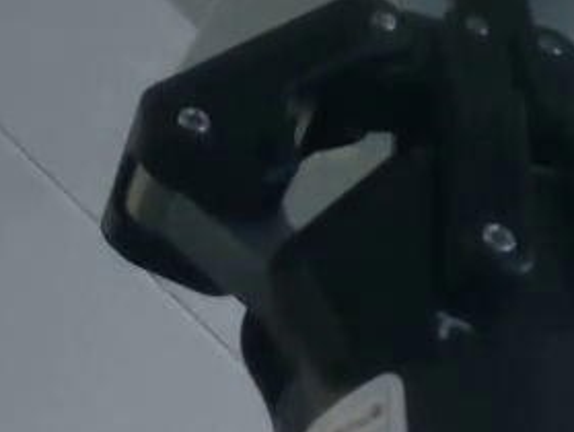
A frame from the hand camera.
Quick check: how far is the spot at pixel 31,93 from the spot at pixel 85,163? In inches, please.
3.2
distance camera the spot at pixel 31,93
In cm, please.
113.6
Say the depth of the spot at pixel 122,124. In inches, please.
44.9
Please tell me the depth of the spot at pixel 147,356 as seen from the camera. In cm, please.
111.9
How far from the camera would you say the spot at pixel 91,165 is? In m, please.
1.135
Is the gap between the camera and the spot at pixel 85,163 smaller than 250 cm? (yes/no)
Yes.
